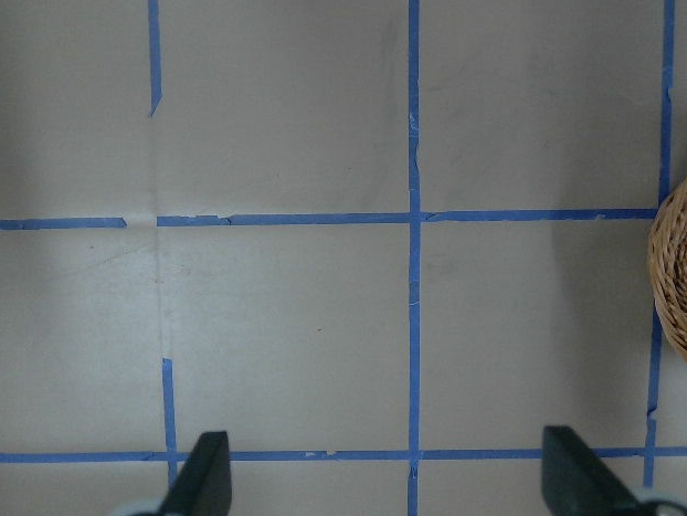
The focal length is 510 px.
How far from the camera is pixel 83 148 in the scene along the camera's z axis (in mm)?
489

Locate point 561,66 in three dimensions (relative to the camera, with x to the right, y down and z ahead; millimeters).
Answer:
(203, -178, 476)

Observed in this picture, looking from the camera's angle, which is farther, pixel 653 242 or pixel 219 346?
pixel 219 346

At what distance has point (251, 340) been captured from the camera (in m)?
0.508

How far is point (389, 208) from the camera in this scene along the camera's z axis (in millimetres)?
492

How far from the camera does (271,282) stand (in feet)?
1.644

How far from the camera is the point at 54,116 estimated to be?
48.6 centimetres

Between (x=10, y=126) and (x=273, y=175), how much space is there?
0.255 m

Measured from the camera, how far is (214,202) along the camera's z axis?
49.3cm

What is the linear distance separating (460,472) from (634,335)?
0.720 feet

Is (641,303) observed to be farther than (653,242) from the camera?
Yes

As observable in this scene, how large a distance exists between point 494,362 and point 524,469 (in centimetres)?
11.5

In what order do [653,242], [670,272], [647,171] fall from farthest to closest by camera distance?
[647,171] → [653,242] → [670,272]

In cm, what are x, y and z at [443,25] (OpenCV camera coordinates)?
(9.2, -21.4, 47.3)

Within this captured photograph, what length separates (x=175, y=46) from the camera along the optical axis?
47.8cm

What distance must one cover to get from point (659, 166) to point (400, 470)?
38.8 centimetres

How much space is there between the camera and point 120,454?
1.714 ft

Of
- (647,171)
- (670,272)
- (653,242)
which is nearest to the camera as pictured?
(670,272)

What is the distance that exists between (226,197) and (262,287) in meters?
0.094

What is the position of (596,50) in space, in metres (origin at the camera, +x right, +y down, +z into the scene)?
(0.235, -0.193, 0.474)

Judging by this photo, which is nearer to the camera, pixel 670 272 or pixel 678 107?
pixel 670 272

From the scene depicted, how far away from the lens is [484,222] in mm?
492

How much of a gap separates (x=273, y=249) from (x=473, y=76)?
0.248 meters
